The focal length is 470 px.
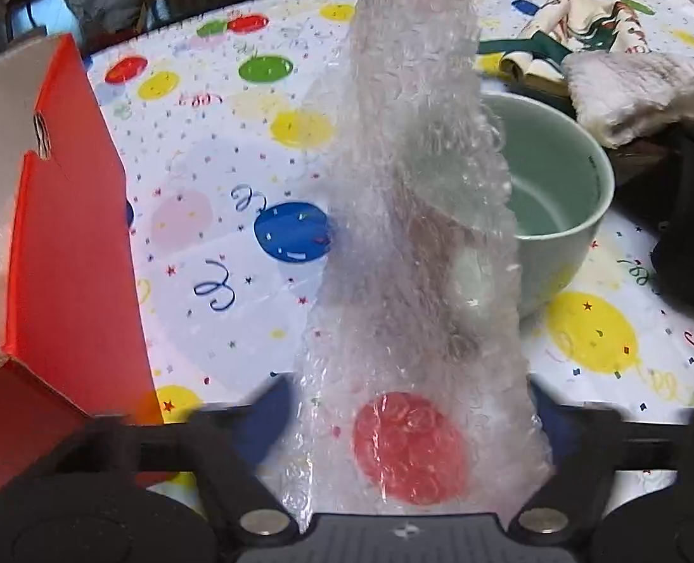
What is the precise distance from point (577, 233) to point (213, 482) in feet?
0.436

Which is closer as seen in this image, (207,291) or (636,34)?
(207,291)

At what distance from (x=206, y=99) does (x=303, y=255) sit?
176 millimetres

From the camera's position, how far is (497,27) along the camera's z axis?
38.4 centimetres

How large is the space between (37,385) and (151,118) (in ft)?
0.895

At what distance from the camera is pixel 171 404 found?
19.1cm

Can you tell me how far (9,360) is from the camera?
87 mm

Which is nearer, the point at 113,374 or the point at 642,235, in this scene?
the point at 113,374

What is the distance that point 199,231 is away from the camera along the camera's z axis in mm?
247

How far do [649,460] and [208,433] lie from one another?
0.087 metres

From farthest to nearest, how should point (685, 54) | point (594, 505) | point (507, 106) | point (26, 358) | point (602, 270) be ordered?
point (685, 54) → point (602, 270) → point (507, 106) → point (26, 358) → point (594, 505)

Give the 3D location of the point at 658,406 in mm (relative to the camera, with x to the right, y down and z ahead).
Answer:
(134, 56, 170)

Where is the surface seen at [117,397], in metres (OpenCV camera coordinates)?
(-0.081, 0.040, 0.149)

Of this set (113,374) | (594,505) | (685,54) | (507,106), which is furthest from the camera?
(685,54)

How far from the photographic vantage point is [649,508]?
0.051 m

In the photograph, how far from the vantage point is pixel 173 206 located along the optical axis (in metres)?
0.260

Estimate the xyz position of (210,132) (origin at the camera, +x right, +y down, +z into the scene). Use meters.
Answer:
(-0.094, -0.099, 0.300)

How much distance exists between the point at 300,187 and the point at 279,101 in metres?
0.093

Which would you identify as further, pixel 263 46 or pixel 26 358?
pixel 263 46

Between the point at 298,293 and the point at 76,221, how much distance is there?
10.5cm

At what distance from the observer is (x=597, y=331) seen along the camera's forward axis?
0.649ft

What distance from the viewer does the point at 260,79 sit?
33.6 cm

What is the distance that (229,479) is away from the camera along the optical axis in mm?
74
